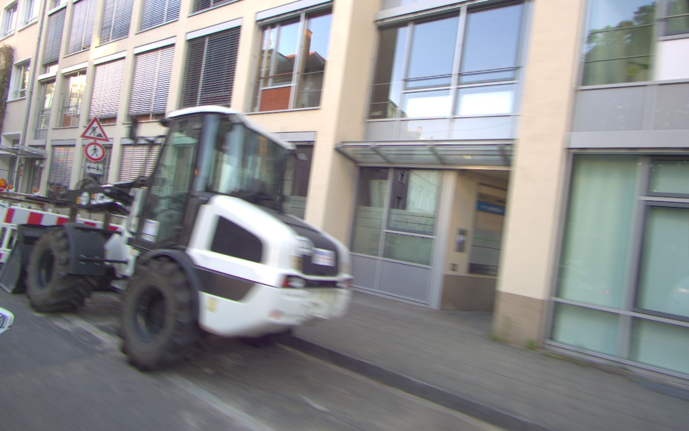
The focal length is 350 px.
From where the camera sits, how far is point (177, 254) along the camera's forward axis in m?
3.28

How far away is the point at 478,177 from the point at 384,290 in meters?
3.20

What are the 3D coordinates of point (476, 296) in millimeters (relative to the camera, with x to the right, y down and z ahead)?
(2891, 1527, 7862)

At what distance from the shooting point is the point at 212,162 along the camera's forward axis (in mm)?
3470

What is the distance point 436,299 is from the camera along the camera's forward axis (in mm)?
7504

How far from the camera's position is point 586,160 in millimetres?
5683

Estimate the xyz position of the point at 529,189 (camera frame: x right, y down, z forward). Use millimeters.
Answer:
(2953, -560, 5695)

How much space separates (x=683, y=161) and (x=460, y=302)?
14.2 ft

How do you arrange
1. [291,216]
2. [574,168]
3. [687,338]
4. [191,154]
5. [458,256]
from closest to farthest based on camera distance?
1. [191,154]
2. [291,216]
3. [687,338]
4. [574,168]
5. [458,256]

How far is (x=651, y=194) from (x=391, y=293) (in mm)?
4874

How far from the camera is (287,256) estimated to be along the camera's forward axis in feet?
9.90

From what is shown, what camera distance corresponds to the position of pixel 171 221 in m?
3.92

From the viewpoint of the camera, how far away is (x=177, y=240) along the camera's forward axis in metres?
3.35

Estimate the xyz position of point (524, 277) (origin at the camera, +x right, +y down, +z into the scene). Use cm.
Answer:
(284, 81, 564)

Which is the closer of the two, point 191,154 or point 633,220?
point 191,154

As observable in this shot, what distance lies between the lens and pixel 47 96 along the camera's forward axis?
57.5 feet

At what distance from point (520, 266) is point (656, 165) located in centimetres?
235

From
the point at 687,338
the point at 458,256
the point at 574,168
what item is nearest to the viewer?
the point at 687,338

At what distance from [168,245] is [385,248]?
18.0ft

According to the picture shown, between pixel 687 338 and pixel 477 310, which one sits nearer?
pixel 687 338

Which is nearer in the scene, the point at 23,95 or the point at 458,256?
the point at 458,256

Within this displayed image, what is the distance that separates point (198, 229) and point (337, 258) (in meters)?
1.40

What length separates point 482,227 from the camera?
7.87m
